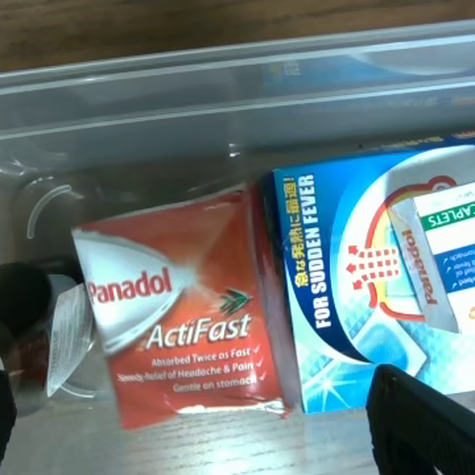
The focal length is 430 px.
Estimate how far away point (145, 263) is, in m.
0.161
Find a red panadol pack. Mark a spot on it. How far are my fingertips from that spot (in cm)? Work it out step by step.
Where the fingertips would meet: pixel (176, 390), depth ≈ 9.5 cm
Red panadol pack: pixel (174, 259), depth ≈ 16.1 cm
Forward = object depth − fingertip depth = 16.1 − 9.5 = 6.6 cm
Right of the fingertips ≈ -0.1 cm
Down from the fingertips ≈ -2.6 cm
Total distance = √(forward² + right² + down²) = √(6.6² + (-0.1)² + (-2.6)²) = 7.1 cm
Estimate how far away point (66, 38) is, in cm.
20.2
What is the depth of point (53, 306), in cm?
14.2
